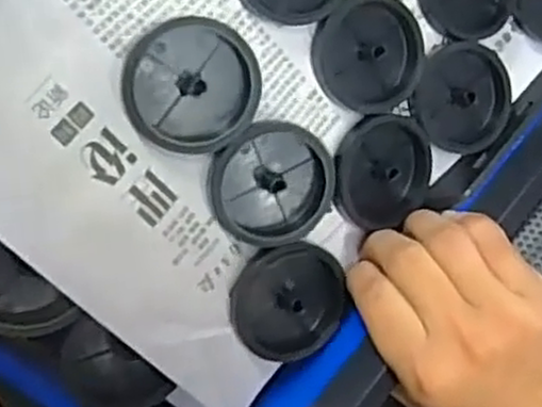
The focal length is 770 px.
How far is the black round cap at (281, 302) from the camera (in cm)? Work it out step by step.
Edges: (290, 243), (289, 362)
Physical size ≈ 5.3 cm
Apparent size = √((290 − 289)² + (362 − 243)²) = 119 px
Distance = focal length × physical size / apparent size = 770 × 5.3 / 119 = 34.3 cm
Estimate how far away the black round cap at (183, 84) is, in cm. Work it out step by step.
Edges: (121, 84), (261, 84)
Physical size ≈ 5.6 cm
Apparent size = 261 − 121 = 140 px
Distance = focal length × physical size / apparent size = 770 × 5.6 / 140 = 30.8 cm
